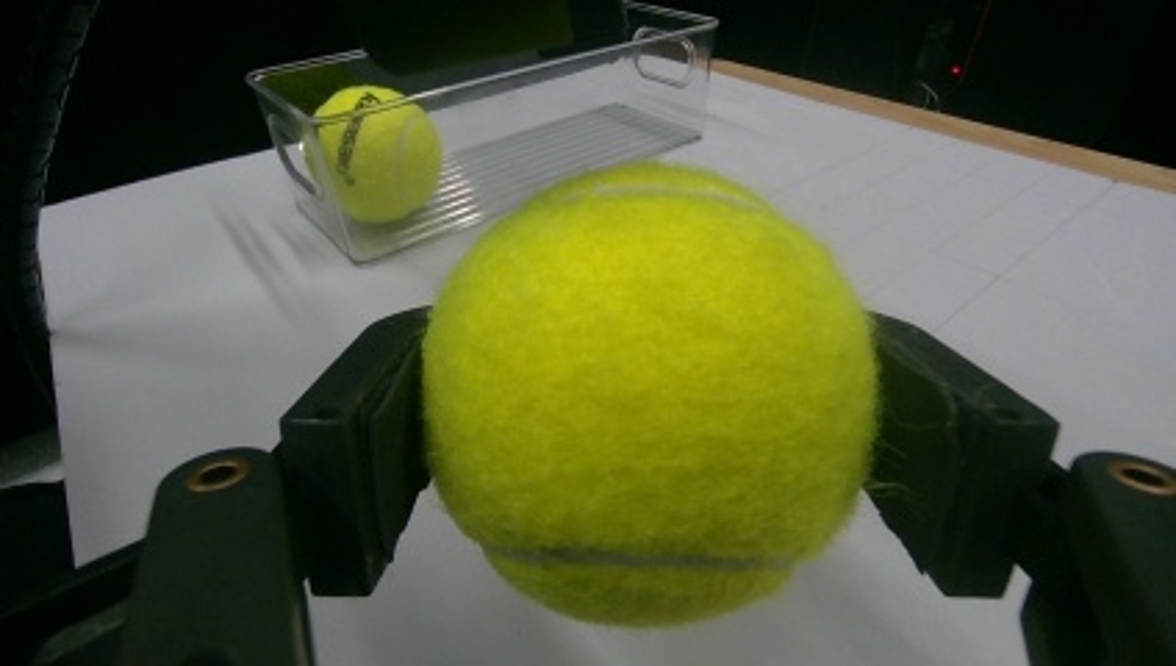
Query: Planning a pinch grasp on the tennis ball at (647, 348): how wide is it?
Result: 4.7 cm
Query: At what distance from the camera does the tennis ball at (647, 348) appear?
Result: 5.1 cm
